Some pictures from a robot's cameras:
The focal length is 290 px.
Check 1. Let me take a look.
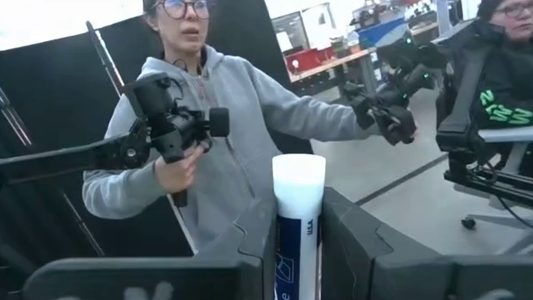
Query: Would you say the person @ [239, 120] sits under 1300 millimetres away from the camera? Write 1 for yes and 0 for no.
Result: 1
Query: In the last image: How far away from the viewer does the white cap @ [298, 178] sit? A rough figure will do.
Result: The white cap @ [298, 178] lies at roughly 90 millimetres from the camera.
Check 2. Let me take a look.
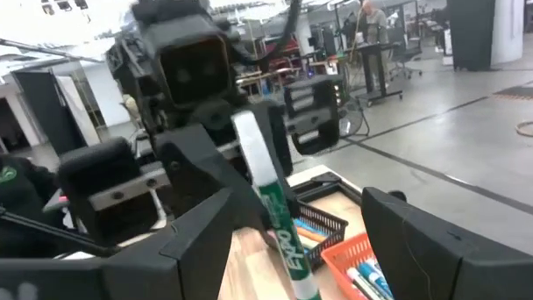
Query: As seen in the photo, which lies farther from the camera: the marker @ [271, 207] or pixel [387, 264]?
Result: As for the marker @ [271, 207] and pixel [387, 264], the farther away is the marker @ [271, 207].
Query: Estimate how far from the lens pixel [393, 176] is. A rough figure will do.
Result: Pixel [393, 176] sits 2395 millimetres from the camera.
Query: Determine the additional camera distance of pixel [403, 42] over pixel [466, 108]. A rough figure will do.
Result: Along the optical axis, pixel [403, 42] is offset behind pixel [466, 108] by 1417 millimetres.
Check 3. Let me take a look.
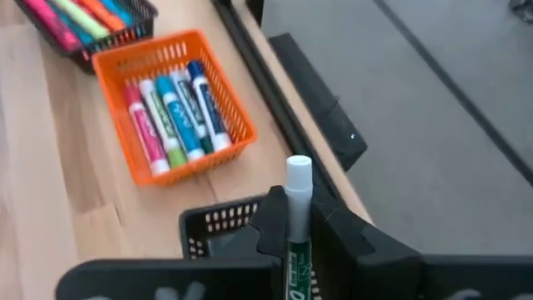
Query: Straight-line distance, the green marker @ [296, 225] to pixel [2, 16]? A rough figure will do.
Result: From the green marker @ [296, 225] to pixel [2, 16] it is 467 millimetres.
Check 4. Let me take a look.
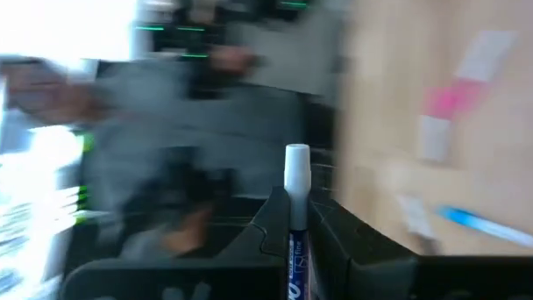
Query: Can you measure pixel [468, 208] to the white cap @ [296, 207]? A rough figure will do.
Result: Measured point to point, pixel [468, 208] and the white cap @ [296, 207] are 289 millimetres apart.
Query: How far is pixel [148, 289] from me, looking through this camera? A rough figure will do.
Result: Seen from the camera, pixel [148, 289] lies at a depth of 37 millimetres.
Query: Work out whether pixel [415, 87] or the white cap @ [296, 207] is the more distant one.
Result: Of the pair pixel [415, 87] and the white cap @ [296, 207], the one farther out is pixel [415, 87].
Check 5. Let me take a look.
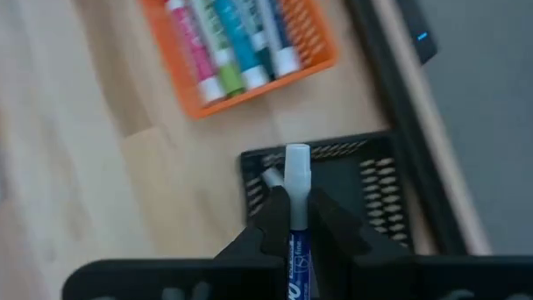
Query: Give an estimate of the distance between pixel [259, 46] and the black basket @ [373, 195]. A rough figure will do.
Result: Pixel [259, 46] and the black basket @ [373, 195] sit about 152 millimetres from each other.
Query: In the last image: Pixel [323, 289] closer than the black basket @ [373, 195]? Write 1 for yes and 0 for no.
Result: 1
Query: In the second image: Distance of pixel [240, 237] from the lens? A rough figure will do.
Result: The distance from the camera to pixel [240, 237] is 621 millimetres.
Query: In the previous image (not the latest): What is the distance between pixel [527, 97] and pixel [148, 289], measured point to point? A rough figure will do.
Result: A straight line from pixel [527, 97] to pixel [148, 289] would be 343 millimetres long.
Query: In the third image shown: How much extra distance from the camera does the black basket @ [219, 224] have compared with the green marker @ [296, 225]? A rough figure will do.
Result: Along the optical axis, the black basket @ [219, 224] lies beyond the green marker @ [296, 225] by 162 millimetres.
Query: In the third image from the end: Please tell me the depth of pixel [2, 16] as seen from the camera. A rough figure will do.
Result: From where the picture was taken, pixel [2, 16] is about 354 millimetres away.
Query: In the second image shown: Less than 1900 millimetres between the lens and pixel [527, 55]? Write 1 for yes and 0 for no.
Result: 0
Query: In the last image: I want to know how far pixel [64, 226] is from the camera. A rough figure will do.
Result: Pixel [64, 226] is at a depth of 236 millimetres.
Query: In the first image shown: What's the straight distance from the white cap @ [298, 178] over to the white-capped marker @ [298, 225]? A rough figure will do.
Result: The actual distance between the white cap @ [298, 178] and the white-capped marker @ [298, 225] is close to 15 millimetres.
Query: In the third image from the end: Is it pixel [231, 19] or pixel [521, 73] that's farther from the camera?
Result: Depth comparison of pixel [231, 19] and pixel [521, 73]: the farther is pixel [521, 73].
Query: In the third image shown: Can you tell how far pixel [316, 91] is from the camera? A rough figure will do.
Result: From where the picture was taken, pixel [316, 91] is about 822 millimetres away.
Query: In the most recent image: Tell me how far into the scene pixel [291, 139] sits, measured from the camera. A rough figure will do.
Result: Pixel [291, 139] sits 247 millimetres from the camera.
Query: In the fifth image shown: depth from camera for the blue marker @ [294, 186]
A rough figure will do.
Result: Seen from the camera, the blue marker @ [294, 186] lies at a depth of 100 millimetres.
